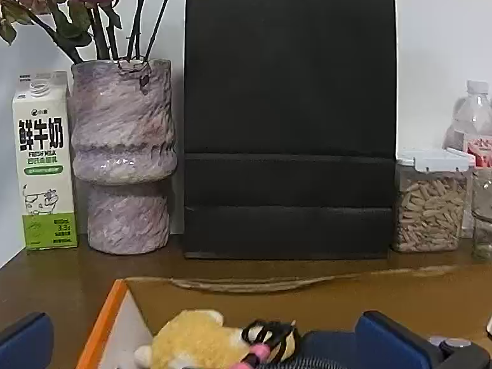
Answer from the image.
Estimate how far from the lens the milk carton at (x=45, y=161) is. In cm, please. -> 59.1
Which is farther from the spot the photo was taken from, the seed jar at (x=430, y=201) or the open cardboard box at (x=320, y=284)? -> seed jar
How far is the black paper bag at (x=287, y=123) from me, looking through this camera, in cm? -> 54.7
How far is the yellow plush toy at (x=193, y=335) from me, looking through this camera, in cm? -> 29.5
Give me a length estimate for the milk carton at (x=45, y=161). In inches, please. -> 9.3
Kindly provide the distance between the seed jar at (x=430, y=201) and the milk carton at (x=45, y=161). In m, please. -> 0.498
